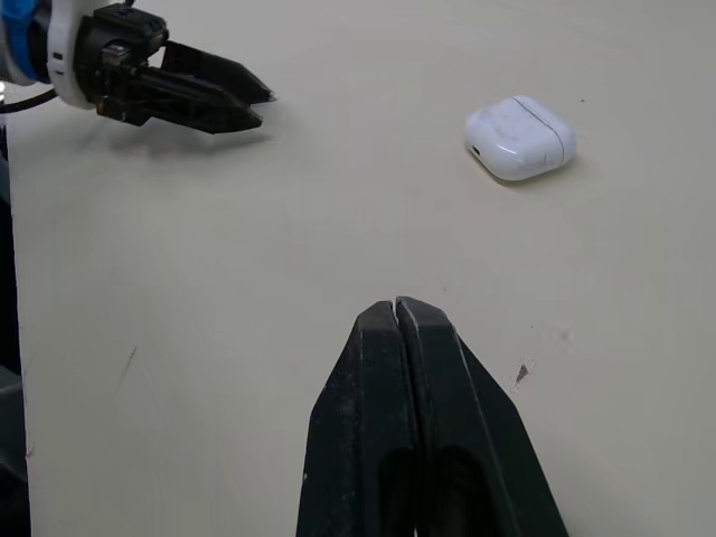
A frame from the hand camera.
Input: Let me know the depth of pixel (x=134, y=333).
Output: 20.2 cm
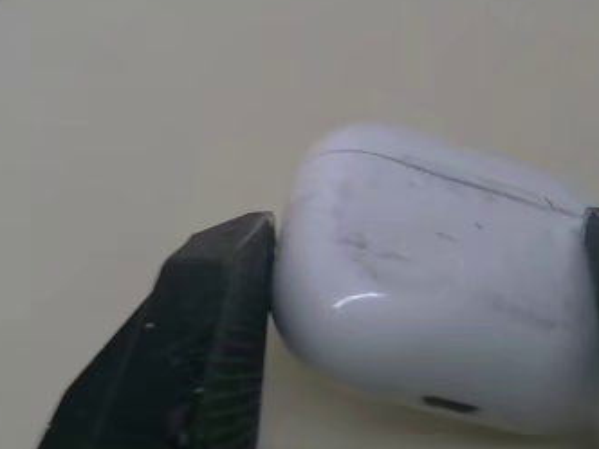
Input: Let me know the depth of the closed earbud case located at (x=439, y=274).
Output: 9.0 cm
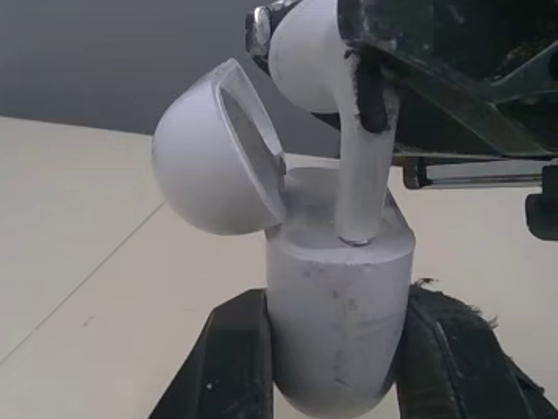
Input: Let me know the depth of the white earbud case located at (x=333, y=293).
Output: 7.5 cm
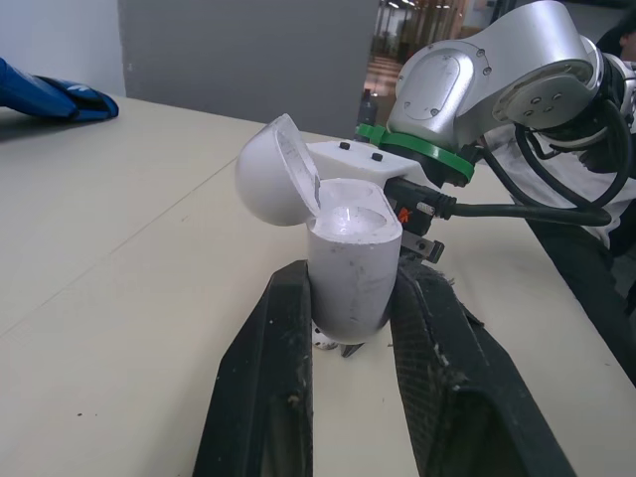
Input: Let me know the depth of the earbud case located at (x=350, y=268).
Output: 7.8 cm
